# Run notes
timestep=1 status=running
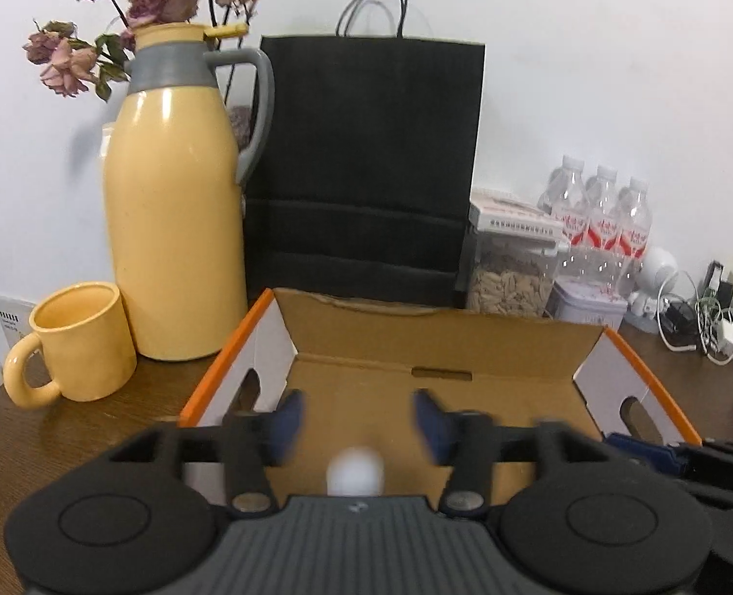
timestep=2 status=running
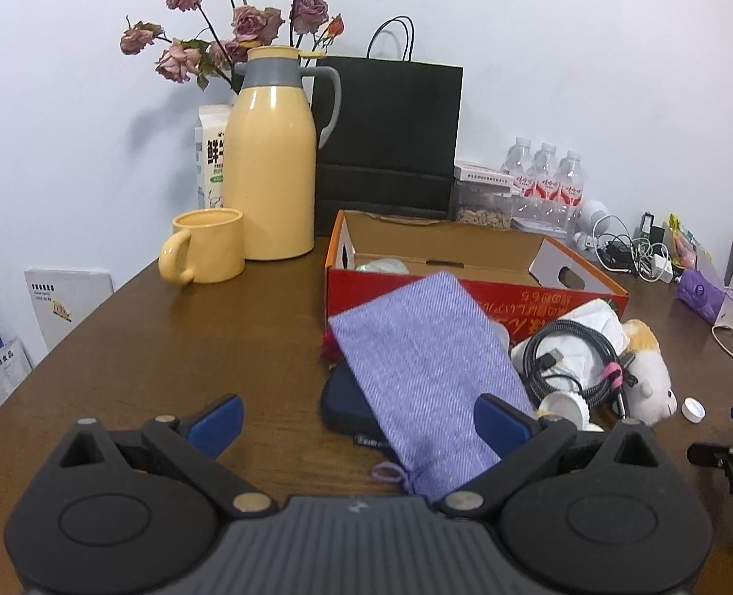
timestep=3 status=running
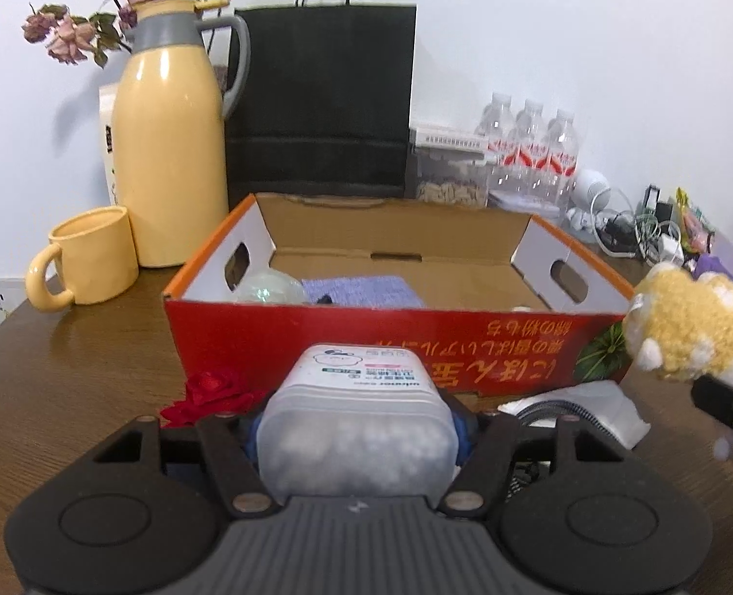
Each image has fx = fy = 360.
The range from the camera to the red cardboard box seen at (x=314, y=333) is 19cm.
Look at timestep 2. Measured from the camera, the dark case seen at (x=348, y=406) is 23cm away.
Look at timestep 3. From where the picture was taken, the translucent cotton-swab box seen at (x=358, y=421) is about 9cm away.
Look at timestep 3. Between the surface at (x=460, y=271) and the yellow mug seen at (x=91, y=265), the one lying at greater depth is the surface at (x=460, y=271).
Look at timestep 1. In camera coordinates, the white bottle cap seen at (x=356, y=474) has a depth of 23cm.
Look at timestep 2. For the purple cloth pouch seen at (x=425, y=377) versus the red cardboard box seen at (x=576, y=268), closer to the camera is the purple cloth pouch.
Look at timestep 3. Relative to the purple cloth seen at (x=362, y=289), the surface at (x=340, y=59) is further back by 8cm.
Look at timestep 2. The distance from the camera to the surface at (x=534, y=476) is 7cm.
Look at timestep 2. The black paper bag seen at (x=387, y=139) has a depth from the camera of 58cm.
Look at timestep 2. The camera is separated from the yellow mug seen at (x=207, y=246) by 41cm.
